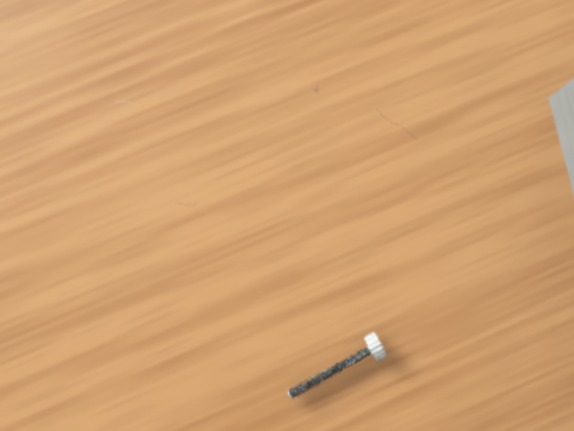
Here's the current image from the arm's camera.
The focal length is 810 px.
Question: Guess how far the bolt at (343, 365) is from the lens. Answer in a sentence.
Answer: The bolt at (343, 365) appears at a camera distance of 20.2 centimeters.

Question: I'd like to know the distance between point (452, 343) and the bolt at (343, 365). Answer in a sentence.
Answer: In the real scene, point (452, 343) and the bolt at (343, 365) are separated by 2.9 centimeters, point to point.

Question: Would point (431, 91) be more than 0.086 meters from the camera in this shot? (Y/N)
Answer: Y

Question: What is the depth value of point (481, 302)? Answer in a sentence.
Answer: From where the picture was taken, point (481, 302) is about 20.6 centimeters away.

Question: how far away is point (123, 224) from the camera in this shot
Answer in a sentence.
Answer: Along the camera's viewing axis, point (123, 224) is 21.1 centimeters out.

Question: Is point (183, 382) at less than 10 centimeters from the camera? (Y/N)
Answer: N

